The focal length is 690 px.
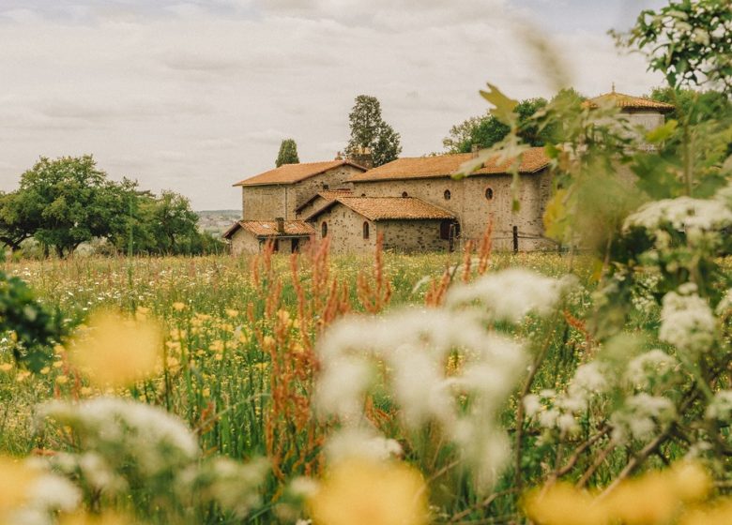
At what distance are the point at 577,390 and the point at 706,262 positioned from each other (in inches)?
19.4

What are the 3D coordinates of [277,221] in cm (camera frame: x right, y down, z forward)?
(-564, -260, 4406)

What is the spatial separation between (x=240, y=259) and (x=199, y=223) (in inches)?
2503

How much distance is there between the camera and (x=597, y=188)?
1.79 metres

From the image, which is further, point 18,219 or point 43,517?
point 18,219

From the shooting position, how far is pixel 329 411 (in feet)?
6.73

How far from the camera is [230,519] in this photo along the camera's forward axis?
1.82 metres

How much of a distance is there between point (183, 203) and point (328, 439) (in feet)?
233

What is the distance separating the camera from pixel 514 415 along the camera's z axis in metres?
3.68

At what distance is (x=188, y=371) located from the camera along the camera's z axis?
8.91ft

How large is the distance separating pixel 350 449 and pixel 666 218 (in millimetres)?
975

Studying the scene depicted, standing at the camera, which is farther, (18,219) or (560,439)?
(18,219)

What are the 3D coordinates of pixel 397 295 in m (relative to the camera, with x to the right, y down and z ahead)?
(0.34, 0.37, 7.59)

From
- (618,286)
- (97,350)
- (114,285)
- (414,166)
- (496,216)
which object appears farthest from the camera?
(414,166)

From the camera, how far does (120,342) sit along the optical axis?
2148 mm

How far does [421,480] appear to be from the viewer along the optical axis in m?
2.05

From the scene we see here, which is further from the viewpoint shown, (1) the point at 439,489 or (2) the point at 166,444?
(1) the point at 439,489

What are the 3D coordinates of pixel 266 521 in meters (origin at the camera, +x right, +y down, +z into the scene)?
(-0.31, 0.80, 2.14)

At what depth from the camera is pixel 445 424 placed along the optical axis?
1.98m

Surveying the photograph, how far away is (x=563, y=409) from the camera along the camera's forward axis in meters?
2.24

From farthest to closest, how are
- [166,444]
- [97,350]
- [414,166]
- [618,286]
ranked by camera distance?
[414,166]
[97,350]
[618,286]
[166,444]

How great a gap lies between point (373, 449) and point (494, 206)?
1461 inches

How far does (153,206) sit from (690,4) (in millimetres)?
65931
